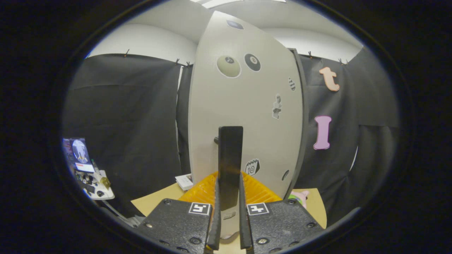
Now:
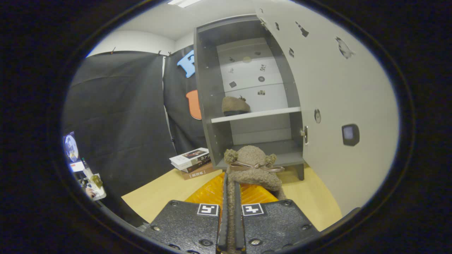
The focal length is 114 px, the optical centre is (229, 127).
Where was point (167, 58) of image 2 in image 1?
[184, 68]
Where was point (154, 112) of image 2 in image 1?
[165, 126]
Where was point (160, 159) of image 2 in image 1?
[165, 170]
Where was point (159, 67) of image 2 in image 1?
[175, 78]
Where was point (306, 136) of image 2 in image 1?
hidden
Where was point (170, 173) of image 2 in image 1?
[173, 187]
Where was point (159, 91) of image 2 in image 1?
[173, 106]
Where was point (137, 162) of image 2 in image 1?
[144, 167]
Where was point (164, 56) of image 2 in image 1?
[181, 66]
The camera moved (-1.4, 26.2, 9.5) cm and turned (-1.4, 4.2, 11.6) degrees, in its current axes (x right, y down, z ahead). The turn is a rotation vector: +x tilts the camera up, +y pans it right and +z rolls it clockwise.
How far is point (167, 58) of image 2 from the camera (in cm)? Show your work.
Same point in image 1: (184, 68)
Lens distortion: too large to triangulate
Estimated depth ≈ 92.7 cm
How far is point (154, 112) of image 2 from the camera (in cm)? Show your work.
Same point in image 1: (165, 126)
Lens distortion: too large to triangulate
Estimated depth ≈ 87.2 cm
